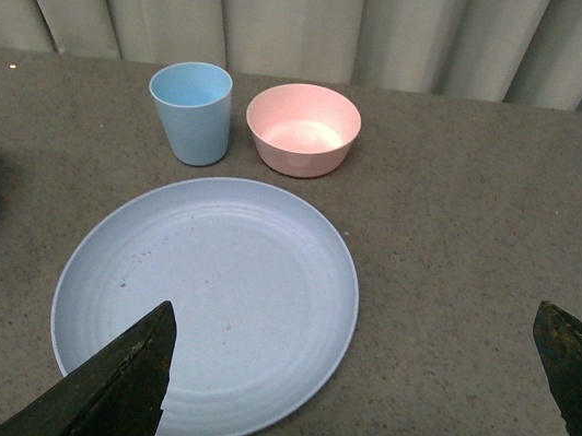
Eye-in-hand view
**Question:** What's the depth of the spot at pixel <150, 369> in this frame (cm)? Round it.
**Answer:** approx. 9 cm

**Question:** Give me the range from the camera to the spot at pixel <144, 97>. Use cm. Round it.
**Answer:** approx. 54 cm

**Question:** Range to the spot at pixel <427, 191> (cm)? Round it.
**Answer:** approx. 45 cm

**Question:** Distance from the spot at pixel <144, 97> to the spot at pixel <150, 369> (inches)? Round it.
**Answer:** approx. 20 in

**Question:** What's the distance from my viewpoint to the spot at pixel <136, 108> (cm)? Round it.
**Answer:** approx. 52 cm

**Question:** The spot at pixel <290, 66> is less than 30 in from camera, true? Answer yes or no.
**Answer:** yes

